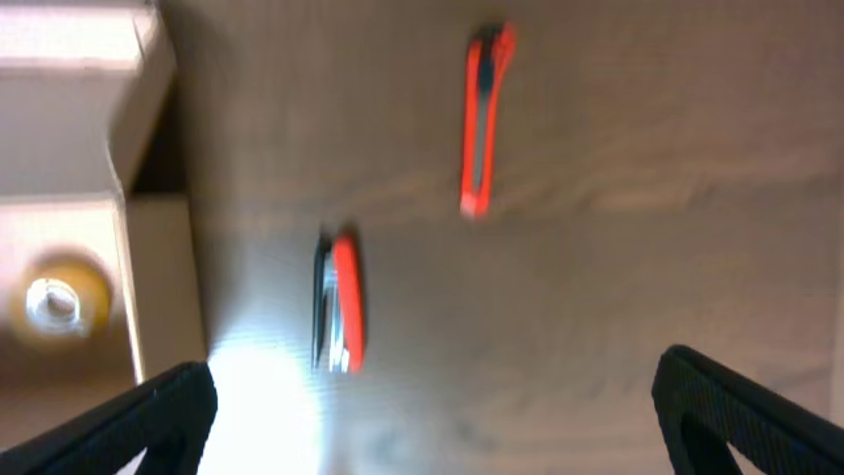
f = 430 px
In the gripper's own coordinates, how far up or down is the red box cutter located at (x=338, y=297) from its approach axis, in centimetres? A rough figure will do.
down by 11
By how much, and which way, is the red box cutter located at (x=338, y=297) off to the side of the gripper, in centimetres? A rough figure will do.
left by 6
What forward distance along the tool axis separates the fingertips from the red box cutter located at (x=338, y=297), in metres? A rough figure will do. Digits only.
0.21
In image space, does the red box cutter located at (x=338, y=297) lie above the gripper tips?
yes
